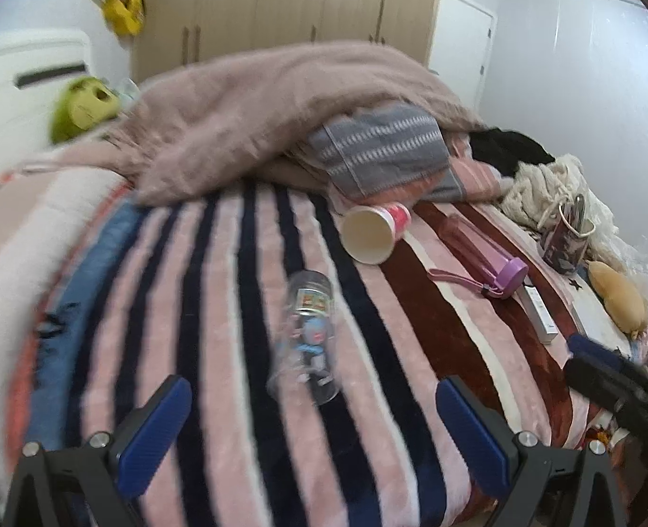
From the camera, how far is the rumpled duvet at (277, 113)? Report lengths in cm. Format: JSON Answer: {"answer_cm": 51.8}
